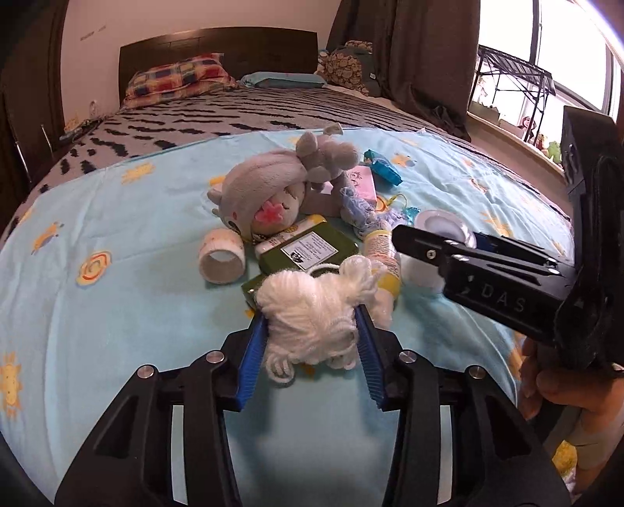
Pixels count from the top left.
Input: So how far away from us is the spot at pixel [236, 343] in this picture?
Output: Estimated at 8.4 centimetres.
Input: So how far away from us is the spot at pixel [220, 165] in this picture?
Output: Estimated at 30.4 centimetres.
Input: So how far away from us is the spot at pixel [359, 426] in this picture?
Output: Estimated at 9.8 centimetres.
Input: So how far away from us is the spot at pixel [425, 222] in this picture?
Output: Estimated at 15.4 centimetres.
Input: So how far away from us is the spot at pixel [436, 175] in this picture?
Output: Estimated at 34.6 centimetres.
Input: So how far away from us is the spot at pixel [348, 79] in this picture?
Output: Estimated at 134.5 centimetres.
